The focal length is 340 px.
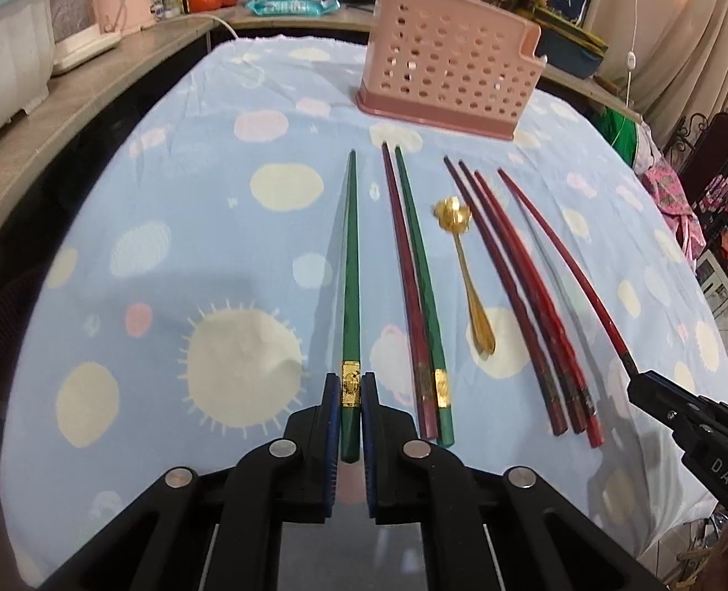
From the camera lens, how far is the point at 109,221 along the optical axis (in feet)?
0.629

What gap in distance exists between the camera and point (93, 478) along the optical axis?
0.109m

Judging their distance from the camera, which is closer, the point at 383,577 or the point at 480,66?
the point at 383,577

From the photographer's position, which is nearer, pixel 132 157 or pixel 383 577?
pixel 383 577

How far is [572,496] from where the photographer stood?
140mm

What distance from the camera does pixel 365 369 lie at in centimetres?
16.8

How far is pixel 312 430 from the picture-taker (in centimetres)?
8.4

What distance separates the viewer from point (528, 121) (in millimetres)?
387

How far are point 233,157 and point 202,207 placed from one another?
0.058 meters

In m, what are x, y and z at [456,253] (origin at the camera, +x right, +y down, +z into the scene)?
(0.062, -0.028, 0.221)

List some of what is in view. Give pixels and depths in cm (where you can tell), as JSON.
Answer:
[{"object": "gold spoon", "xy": [468, 278], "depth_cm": 21.1}, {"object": "green chopstick", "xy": [351, 272], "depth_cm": 18.8}, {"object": "counter", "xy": [6, 156]}, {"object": "light blue cloth", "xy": [171, 244], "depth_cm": 18.8}, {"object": "pink perforated utensil basket", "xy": [447, 75], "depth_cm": 27.5}]

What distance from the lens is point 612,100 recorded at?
0.625 meters

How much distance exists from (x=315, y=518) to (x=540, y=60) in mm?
410

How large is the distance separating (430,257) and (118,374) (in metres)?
0.198

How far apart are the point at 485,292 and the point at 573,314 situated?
0.075 metres

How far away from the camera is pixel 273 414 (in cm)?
14.8

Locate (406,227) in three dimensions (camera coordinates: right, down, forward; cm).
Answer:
(2.9, -4.6, 22.6)
